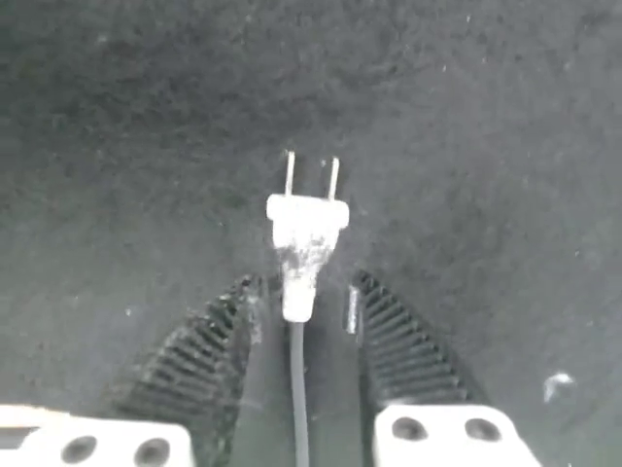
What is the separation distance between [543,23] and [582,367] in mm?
133

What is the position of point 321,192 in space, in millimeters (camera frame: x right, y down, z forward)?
(5, -11, 142)

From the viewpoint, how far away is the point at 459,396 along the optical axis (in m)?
0.086

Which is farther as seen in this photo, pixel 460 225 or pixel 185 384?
pixel 460 225

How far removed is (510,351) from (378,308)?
0.092 metres

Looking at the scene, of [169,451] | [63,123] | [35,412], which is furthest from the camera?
[35,412]

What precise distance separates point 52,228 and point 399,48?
117 mm

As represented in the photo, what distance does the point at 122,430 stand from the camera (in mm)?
74

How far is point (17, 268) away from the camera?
134 mm

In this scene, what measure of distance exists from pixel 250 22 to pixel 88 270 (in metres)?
0.089

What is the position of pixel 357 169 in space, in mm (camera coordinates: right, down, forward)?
(17, -19, 142)

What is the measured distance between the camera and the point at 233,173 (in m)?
0.136

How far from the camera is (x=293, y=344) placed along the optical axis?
152 mm

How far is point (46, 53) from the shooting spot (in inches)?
4.71

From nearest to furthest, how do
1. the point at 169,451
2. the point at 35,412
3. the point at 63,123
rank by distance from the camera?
the point at 169,451, the point at 63,123, the point at 35,412

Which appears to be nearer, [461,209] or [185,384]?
[185,384]

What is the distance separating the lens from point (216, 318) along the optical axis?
0.344ft

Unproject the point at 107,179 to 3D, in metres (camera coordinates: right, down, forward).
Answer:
(-0.059, -0.014, 0.131)

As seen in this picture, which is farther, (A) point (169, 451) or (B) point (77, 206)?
(B) point (77, 206)

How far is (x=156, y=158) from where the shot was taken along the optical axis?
0.132 meters

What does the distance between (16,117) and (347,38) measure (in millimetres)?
96

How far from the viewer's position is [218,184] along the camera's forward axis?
0.137m

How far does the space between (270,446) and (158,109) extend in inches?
4.92
